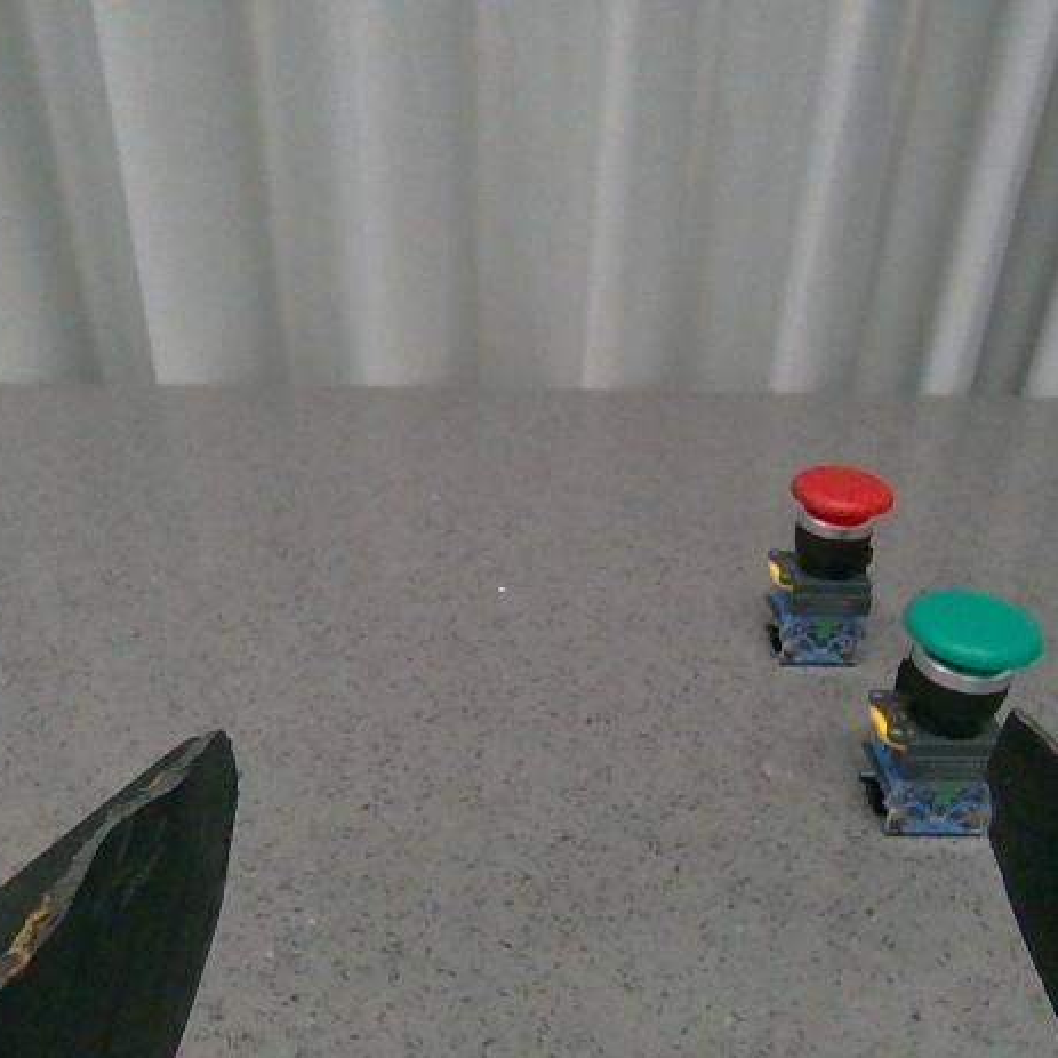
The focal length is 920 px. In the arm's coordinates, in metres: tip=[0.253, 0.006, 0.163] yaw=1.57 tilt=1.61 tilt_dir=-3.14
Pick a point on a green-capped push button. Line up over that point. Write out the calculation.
Green-capped push button: pixel (974, 629)
Going straight down, the gripper lands: below the picture
Error right in the picture ~ 0.125 m
Error up in the picture ~ 0.141 m
Picture right, in the arm's axes = (cos(yaw), sin(yaw)) = (cos(1.57), sin(1.57)) = (0.001, 1.000)
Picture up, in the arm's axes = (-sin(yaw), cos(yaw)) = (-1.000, 0.001)
Move = error right * picture right + error up * picture up = 0.125 * (0.001, 1.000) + 0.141 * (-1.000, 0.001) = (-0.141, 0.125) m
Target = tip + move = (0.253, 0.006) + (-0.141, 0.125) = (0.112, 0.131) m
Distance to move = sqrt((-0.141)**2 + 0.125**2) = 0.188 m
Lined up before moving (within 0.02 m)? 0.188 >= 0.02, so no
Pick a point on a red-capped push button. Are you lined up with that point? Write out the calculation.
Red-capped push button: pixel (837, 492)
Going straight down, the gripper lands: below the picture
Error right in the picture ~ 0.114 m
Error up in the picture ~ 0.232 m
Picture right, in the arm's axes = (cos(yaw), sin(yaw)) = (cos(1.57), sin(1.57)) = (0.001, 1.000)
Picture up, in the arm's axes = (-sin(yaw), cos(yaw)) = (-1.000, 0.001)
Move = error right * picture right + error up * picture up = 0.114 * (0.001, 1.000) + 0.232 * (-1.000, 0.001) = (-0.232, 0.114) m
Target = tip + move = (0.253, 0.006) + (-0.232, 0.114) = (0.021, 0.120) m
Distance to move = sqrt((-0.232)**2 + 0.114**2) = 0.258 m
Lined up (within 0.02 m)? 0.258 >= 0.02, so no
